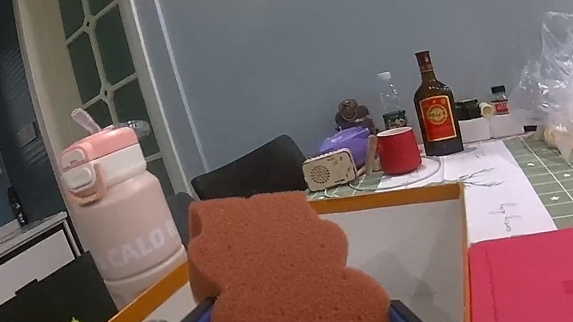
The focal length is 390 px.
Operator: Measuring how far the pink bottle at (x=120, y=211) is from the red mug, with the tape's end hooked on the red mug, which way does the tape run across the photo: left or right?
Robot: left
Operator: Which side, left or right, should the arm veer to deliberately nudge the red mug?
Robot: right
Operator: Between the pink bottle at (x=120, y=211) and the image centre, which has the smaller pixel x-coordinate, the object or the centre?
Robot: the object
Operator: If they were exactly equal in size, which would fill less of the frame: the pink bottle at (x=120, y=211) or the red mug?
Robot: the red mug
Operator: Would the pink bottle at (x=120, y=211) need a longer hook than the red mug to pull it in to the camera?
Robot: no
